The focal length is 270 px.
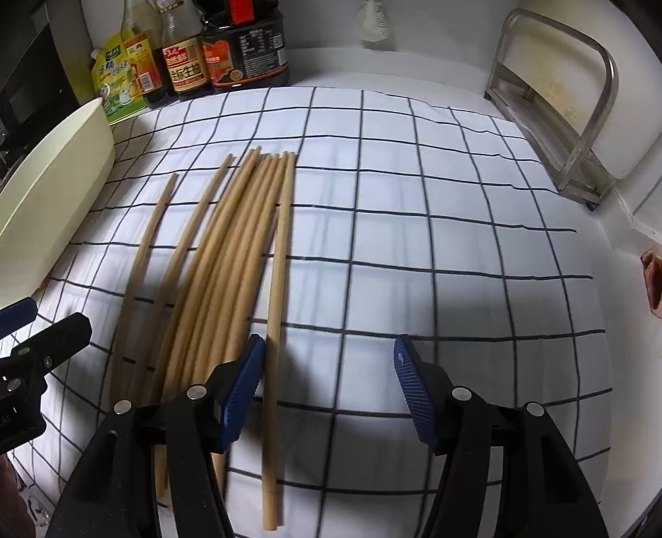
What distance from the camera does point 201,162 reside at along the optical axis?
0.644ft

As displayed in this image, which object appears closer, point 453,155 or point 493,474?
point 493,474

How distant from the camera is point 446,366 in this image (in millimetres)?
115

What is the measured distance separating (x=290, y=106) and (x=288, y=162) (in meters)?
0.078

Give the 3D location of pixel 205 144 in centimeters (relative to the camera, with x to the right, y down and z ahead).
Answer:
(-11.8, -11.9, 21.1)

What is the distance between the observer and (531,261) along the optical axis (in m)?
0.136

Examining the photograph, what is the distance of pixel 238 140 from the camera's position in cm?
20.8

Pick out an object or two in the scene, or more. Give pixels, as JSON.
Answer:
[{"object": "metal rack", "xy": [556, 115]}]

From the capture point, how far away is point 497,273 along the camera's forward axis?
0.136 m

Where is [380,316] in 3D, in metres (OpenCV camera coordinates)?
(0.025, 0.024, 0.130)

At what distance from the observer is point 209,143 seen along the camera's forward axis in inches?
8.30

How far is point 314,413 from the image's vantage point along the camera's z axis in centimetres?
10.7

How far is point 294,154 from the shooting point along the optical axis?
0.634 feet

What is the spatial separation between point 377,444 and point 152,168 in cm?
28.2

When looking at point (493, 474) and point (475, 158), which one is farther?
point (475, 158)

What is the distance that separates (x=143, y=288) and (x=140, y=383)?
6.0cm

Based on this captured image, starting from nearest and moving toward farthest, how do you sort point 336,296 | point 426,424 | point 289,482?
point 426,424, point 289,482, point 336,296

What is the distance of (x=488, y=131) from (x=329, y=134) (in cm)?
15.6
